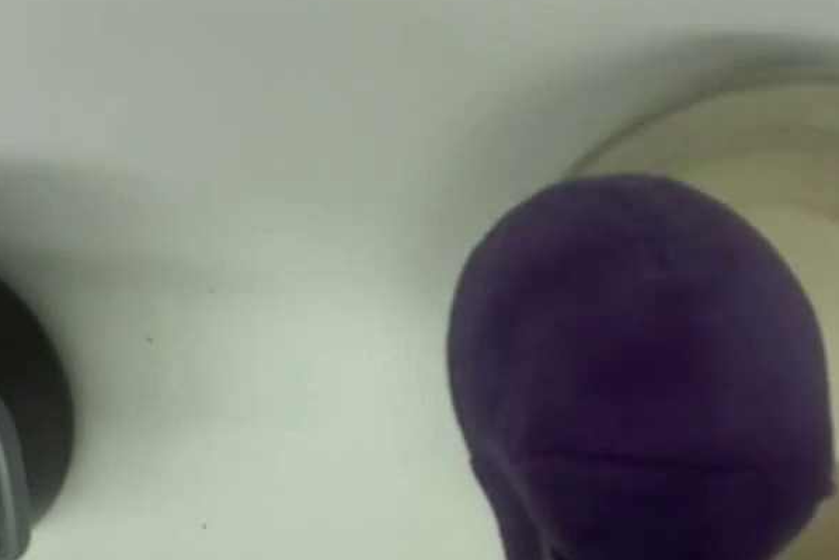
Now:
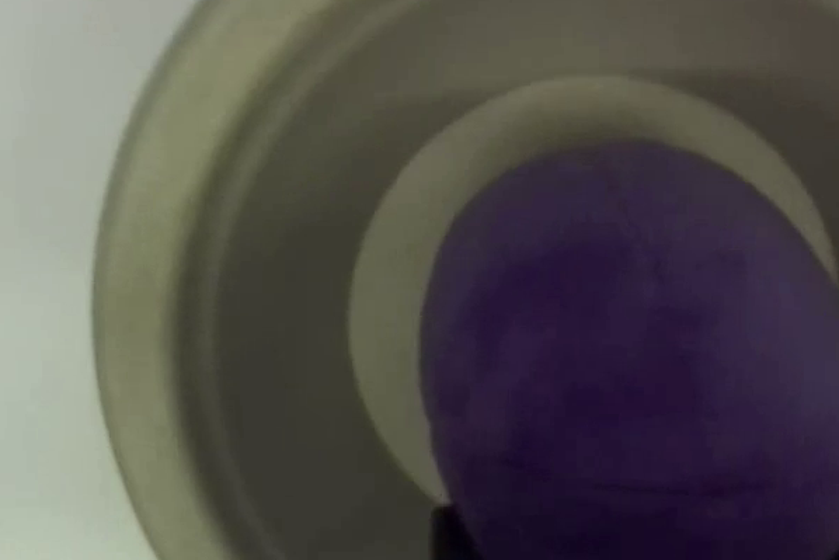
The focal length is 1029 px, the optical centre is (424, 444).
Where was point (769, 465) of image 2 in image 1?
moved
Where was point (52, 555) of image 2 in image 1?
[377, 422]
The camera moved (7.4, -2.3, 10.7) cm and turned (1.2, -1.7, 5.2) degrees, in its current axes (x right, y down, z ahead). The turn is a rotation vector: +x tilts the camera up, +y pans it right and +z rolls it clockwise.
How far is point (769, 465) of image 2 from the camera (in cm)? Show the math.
Same point in image 1: it moved, so can't triangulate
Depth by eye: about 13.0 cm
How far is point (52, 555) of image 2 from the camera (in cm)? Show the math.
Same point in image 1: (377, 422)
Lens distortion: small
With the camera's turn undone = (377, 422) rotated by (-1.2, 1.7, -5.2) degrees = (407, 446)
Shift in x = 407 - 52 = 355 px
Pixels from centre = 407 - 424 = -17 px
Depth = (focal length * move right - pixels from centre * move ahead) / shift = (1029 * 7.4 - (-17) * 10.7) / 355 = (7614.6 - (-181.9)) / 355 = 7796.5 / 355 = 22.0 cm
